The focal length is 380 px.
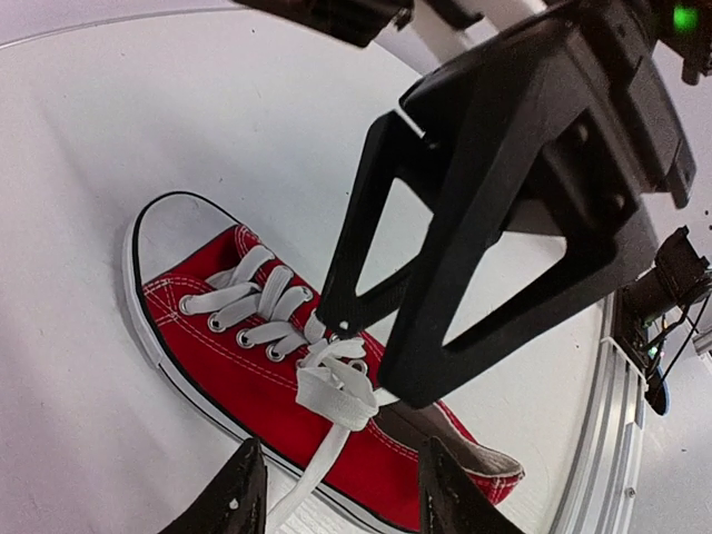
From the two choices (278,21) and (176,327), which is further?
(278,21)

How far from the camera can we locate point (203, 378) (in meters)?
0.164

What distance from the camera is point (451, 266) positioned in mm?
71

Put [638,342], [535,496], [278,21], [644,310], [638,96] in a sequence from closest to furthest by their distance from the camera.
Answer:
[638,96], [535,496], [638,342], [644,310], [278,21]

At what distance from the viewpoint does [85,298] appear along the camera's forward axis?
0.601 feet

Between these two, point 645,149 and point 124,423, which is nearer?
point 645,149

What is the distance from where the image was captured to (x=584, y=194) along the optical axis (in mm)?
75

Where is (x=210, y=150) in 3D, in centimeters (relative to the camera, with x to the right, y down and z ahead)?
(-11.3, -9.1, 29.4)

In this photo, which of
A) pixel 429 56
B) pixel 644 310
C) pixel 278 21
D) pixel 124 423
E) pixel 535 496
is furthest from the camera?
pixel 429 56

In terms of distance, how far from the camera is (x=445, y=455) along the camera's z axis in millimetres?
80

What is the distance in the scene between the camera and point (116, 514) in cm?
12.9

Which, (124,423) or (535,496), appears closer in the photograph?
(124,423)

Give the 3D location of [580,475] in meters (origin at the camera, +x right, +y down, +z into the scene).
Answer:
(0.195, 0.180, 0.240)

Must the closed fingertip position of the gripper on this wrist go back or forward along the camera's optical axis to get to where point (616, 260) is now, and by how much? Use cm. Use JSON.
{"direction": "back", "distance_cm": 2.0}

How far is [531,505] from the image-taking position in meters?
0.217

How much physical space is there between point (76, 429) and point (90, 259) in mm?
104

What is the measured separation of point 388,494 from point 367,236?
4.83 inches

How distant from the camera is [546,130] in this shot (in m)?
0.062

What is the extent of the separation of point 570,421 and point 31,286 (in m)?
0.425

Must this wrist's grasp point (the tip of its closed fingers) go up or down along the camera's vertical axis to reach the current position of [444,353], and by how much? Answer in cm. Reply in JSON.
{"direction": "up", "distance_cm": 3.3}

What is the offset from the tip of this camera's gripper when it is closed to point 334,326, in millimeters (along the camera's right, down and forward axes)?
(-4, -30, 29)

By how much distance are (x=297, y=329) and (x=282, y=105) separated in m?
0.283

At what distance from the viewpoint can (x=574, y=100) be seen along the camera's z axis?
0.201ft

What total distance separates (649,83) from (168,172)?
11.35 inches

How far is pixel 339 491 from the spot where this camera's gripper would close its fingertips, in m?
0.084

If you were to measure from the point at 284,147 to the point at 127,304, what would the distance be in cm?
21.0

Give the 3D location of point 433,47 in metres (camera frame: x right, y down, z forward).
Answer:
(0.032, -0.078, 0.122)
